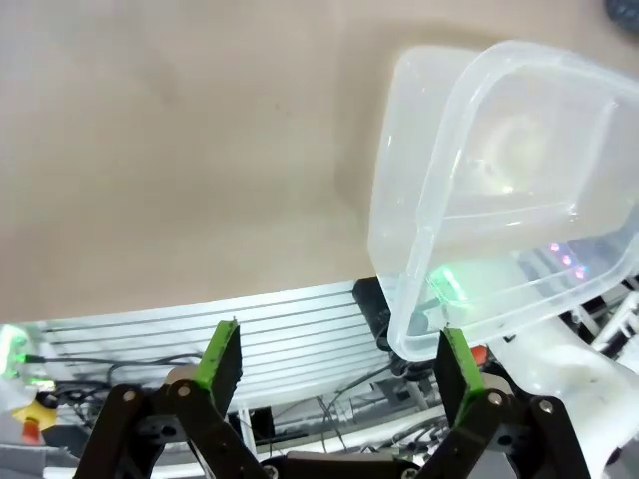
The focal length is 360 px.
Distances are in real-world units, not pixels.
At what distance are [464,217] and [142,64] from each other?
0.281m

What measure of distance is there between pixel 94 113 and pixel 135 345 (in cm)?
42.3

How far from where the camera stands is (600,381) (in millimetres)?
337

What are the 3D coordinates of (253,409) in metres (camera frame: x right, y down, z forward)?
(-0.142, 0.353, 0.712)

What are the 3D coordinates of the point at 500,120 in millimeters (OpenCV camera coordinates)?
(145, -100, 254)

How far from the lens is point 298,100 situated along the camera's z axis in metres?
0.206

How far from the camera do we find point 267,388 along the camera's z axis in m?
0.669

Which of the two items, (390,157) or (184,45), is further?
(390,157)

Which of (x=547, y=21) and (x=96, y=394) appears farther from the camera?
(x=96, y=394)

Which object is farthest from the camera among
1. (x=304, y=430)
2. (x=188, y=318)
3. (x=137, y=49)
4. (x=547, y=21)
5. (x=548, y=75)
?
(x=304, y=430)

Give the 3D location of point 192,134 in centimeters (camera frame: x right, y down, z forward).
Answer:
(-7.6, -6.6, 20.1)

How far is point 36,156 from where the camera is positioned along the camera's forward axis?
0.172 meters

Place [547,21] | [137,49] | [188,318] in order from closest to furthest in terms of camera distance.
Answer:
[137,49] → [547,21] → [188,318]

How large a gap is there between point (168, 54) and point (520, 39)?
244mm

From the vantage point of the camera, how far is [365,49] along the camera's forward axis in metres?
0.196

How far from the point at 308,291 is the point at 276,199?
0.987 ft

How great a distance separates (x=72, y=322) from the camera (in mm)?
427

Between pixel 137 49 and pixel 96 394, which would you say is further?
pixel 96 394

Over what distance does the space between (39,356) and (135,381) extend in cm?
17.9

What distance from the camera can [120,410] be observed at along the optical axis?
0.279ft

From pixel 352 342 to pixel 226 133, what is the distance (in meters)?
0.519

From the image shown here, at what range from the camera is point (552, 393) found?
1.243 feet

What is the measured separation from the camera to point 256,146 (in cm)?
21.8
